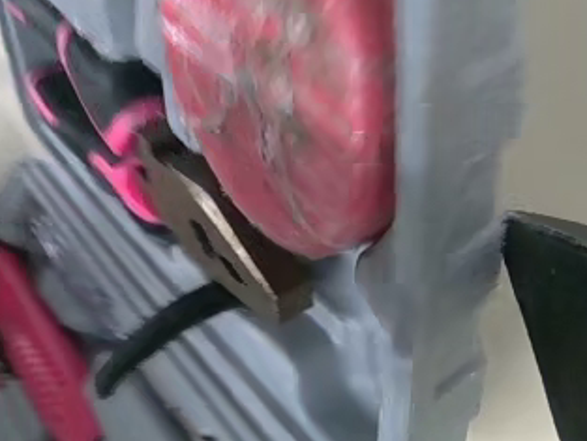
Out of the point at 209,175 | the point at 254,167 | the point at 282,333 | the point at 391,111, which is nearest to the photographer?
the point at 391,111

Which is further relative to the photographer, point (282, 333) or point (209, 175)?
point (282, 333)

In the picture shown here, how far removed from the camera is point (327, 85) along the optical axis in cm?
8.5

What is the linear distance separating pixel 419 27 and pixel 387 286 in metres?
0.037

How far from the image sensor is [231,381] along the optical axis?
17.7 centimetres

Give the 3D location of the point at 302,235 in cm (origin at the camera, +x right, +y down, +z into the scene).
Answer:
(0.1, 0.2, 10.5)

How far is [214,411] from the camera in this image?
7.14 inches

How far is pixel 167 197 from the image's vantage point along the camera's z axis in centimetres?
14.4

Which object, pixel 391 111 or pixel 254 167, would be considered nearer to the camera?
pixel 391 111

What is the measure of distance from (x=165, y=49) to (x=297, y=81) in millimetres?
39

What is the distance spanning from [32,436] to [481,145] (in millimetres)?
192

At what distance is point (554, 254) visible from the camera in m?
0.090

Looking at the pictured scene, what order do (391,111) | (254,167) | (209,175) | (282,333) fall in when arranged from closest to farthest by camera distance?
(391,111) < (254,167) < (209,175) < (282,333)

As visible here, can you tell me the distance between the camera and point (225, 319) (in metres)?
0.179

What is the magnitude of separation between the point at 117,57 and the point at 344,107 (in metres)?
0.082

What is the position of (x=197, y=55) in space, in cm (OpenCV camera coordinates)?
(-1.4, -2.5, 10.9)

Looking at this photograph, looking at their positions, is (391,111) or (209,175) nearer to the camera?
(391,111)

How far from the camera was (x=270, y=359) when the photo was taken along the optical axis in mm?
167

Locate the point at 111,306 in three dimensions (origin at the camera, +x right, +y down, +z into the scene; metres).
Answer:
(-0.056, 0.026, 0.222)

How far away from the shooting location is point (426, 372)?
108 mm

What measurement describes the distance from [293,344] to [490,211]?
3.00 inches

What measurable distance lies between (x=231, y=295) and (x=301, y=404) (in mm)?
31

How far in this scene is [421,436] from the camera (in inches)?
4.64
